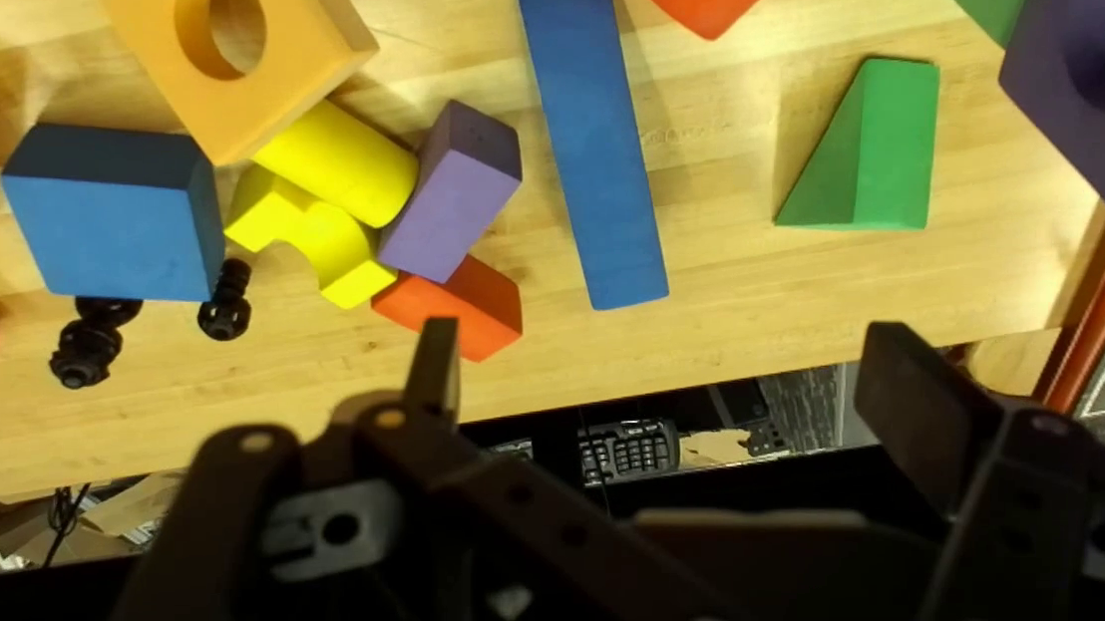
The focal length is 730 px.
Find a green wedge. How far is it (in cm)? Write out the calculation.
Position in the image: (885, 154)
Edges: (850, 229), (865, 59)
Size in the image = sqrt((865 - 850)^2 + (229 - 59)^2) = 171 px
Real size ≈ 7.5 cm
Distance from the camera = focal length * real size / size in the image = 730 * 7.5 / 171 = 32.0 cm
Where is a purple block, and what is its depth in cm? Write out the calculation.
Position in the image: (457, 191)
Edges: (416, 274), (494, 119)
Size in the image = sqrt((494 - 416)^2 + (274 - 119)^2) = 174 px
Real size ≈ 8.3 cm
Distance from the camera = focal length * real size / size in the image = 730 * 8.3 / 174 = 34.8 cm
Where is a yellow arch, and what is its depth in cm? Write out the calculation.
Position in the image: (326, 242)
Edges: (236, 192), (386, 287)
Size in the image = sqrt((386 - 236)^2 + (287 - 192)^2) = 178 px
Real size ≈ 8.1 cm
Distance from the camera = focal length * real size / size in the image = 730 * 8.1 / 178 = 33.2 cm
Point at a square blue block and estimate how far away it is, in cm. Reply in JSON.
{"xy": [122, 236], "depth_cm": 32.7}
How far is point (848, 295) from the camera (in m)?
0.451
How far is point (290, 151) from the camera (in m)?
0.300
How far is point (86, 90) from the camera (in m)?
0.314
